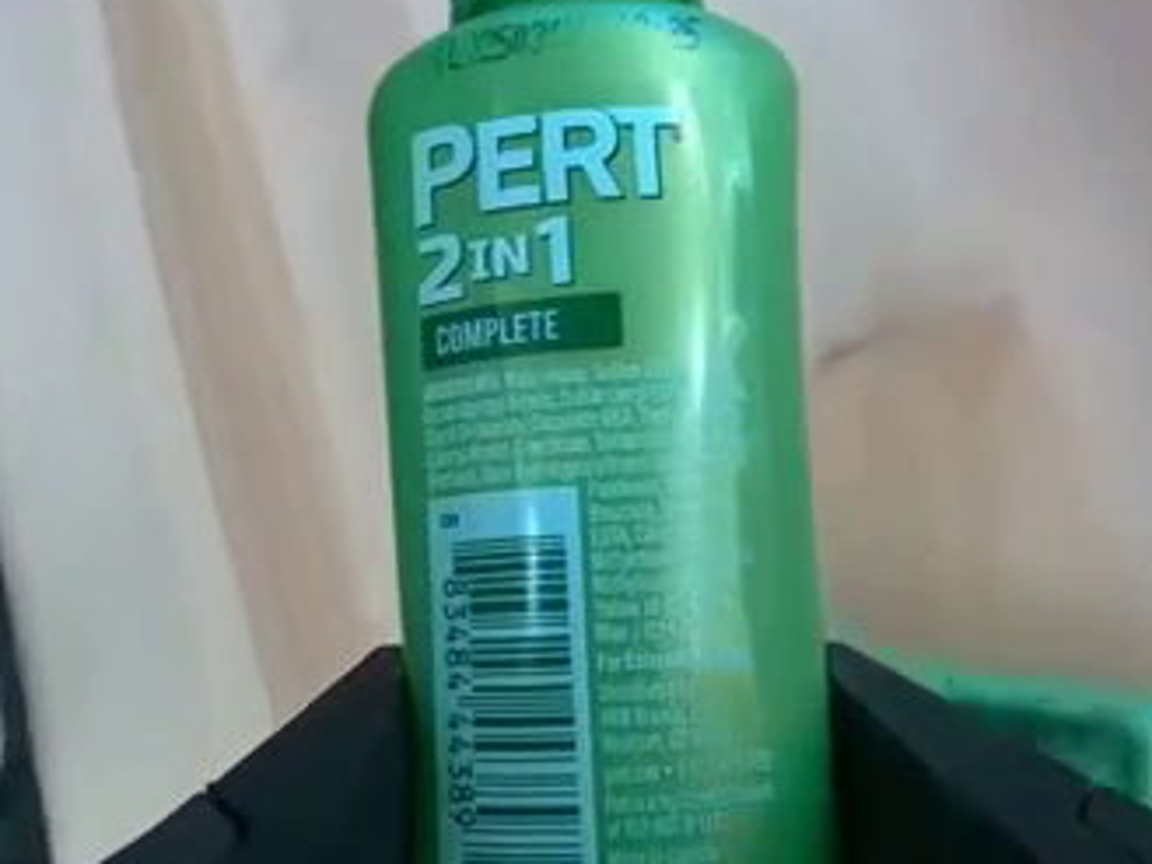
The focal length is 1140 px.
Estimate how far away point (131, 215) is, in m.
0.28
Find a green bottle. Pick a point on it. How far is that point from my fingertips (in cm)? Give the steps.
Where the fingertips would meet: pixel (635, 710), depth: about 10.9 cm
Green bottle: pixel (583, 124), depth: about 8.7 cm
Ahead = object depth - fingertip depth = 8.7 - 10.9 = -2.2 cm
Right of the fingertips: about -0.6 cm
Down from the fingertips: about -4.9 cm
Straight-line distance = sqrt(ahead^2 + right^2 + down^2) = sqrt((-2.2)^2 + (-0.6)^2 + (-4.9)^2) = 5.4 cm
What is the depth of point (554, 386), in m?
0.09
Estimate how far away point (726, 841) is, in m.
0.08
